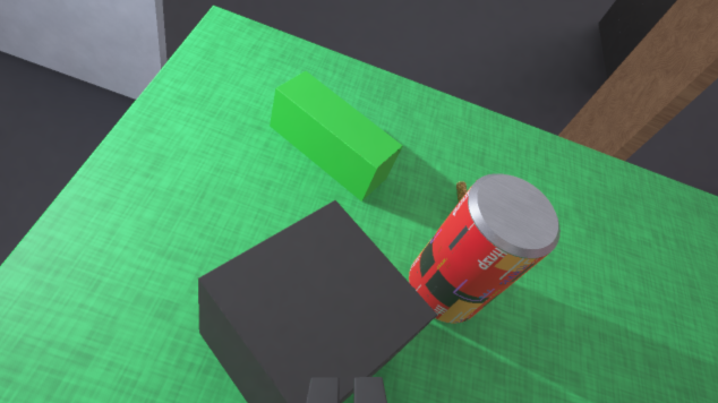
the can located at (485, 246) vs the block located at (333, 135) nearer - the can
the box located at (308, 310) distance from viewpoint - 27 cm
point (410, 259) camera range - 41 cm
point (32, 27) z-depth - 138 cm
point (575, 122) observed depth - 181 cm
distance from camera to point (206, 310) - 28 cm
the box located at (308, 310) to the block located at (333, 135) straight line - 18 cm
